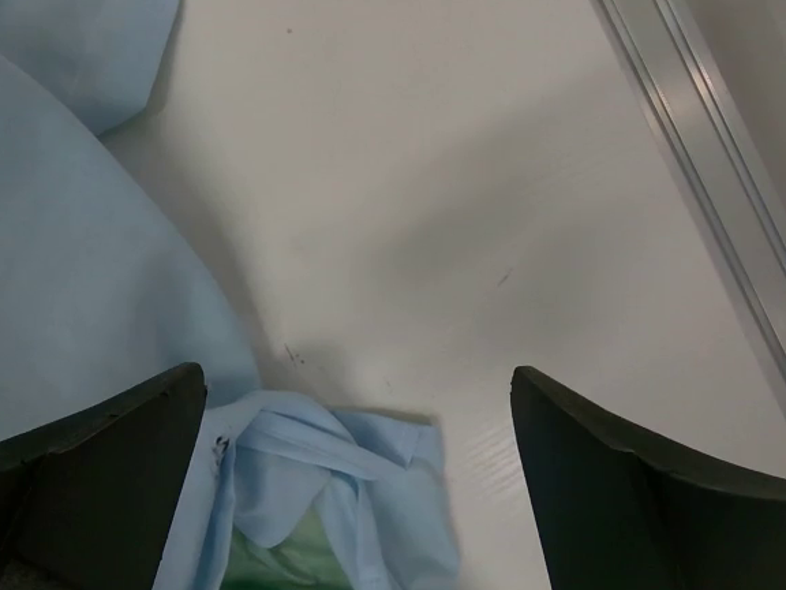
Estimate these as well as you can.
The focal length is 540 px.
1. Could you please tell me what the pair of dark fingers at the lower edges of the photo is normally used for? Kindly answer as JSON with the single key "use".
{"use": "gripping and holding objects"}
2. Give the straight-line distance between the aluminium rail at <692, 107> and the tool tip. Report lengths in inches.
around 10.9 inches
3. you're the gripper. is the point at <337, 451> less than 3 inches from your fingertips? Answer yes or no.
no
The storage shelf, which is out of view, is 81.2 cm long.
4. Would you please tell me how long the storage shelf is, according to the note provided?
The storage shelf is 81.2 cm long.
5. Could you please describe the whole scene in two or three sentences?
A light blue cloth lies crumpled and folded on the left of a pale, slightly marked surface, with a patch of green showing near the bottom. A silvery metal rail runs diagonally across the top right corner. Two dark gripper fingers reach in from the lower left and lower right.
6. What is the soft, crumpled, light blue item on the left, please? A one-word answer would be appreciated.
Cloth
